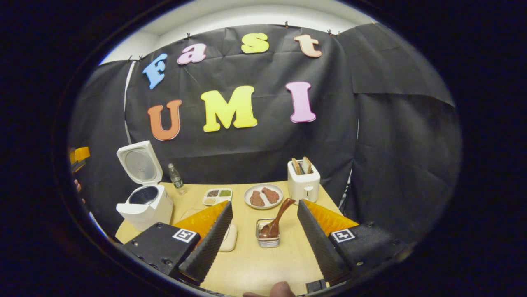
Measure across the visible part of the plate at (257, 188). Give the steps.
Real span ≈ 18.9 cm
Edge pixels: (243, 196), (283, 196)
Span in the image = 283 - 243 = 40 px
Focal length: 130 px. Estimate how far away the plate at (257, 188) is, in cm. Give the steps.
Distance from the camera = focal length * real span / span in the image = 130 * 18.9 / 40 = 61.4 cm
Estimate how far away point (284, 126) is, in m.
0.783
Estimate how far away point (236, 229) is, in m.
0.401
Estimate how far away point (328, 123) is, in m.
0.783
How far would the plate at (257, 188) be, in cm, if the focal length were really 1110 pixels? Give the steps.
Distance from the camera = focal length * real span / span in the image = 1110 * 18.9 / 40 = 524.5 cm
